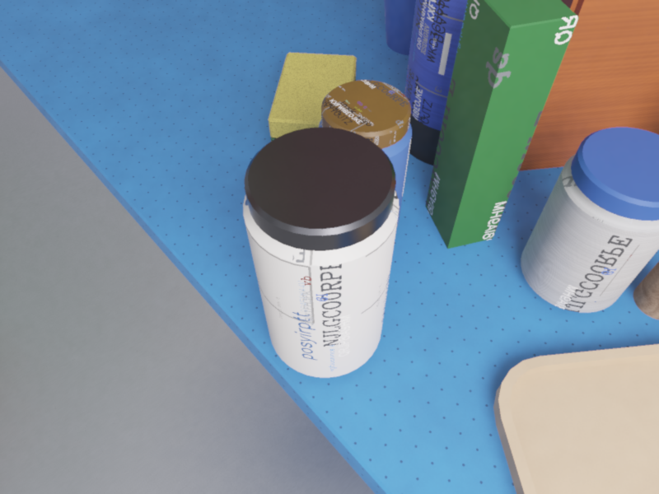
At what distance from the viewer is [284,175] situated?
23.8 cm

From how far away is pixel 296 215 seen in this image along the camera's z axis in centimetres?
22.3

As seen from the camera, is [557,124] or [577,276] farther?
[557,124]

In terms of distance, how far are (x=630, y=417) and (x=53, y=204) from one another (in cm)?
176.9

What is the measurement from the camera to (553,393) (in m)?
0.33

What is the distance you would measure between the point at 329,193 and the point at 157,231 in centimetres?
23.0

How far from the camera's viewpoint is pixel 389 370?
339mm

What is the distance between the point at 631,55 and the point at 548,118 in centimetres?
6.9

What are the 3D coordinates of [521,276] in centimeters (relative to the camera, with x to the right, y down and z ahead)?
(14.5, 2.2, 38.3)

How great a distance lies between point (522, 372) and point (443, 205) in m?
0.13

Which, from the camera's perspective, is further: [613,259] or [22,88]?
[22,88]

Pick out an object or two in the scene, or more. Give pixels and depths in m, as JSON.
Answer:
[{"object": "sponge", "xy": [306, 89], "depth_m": 0.482}, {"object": "jar", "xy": [597, 221], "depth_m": 0.293}]

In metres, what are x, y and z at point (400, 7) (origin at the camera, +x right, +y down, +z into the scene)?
(0.073, -0.244, 0.520)

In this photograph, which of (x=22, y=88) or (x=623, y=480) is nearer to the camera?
(x=623, y=480)

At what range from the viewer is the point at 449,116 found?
34.4 centimetres

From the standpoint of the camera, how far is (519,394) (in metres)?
0.32

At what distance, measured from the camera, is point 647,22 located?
350 mm

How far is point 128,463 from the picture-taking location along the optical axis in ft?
3.88
